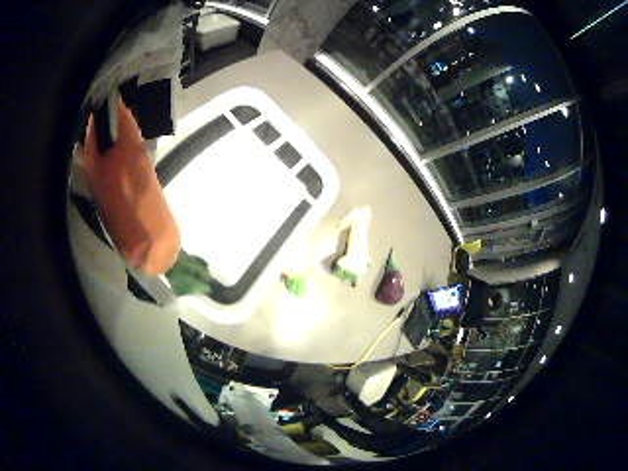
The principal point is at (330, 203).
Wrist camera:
Depth reading at the surface at x=216, y=265 (centimeters)? Answer: Around 22.9 cm.
If I'm looking through this camera, how far away is the surface at x=320, y=322 (centimeters)? Answer: Somewhere near 34.4 cm.
distance camera the surface at x=314, y=104
Answer in centimeters. Answer: About 50.5 cm from the camera.
How far from the surface at x=314, y=104 is the surface at x=224, y=214 (centimeters)? Answer: Around 48.4 cm, point to point.
Give me the depth of the surface at x=224, y=214. Answer in centimeters. Answer: It's 26.6 cm away.
Find out if the surface at x=305, y=144 is farther than 20 cm from the camera
Answer yes or no. Answer: Yes
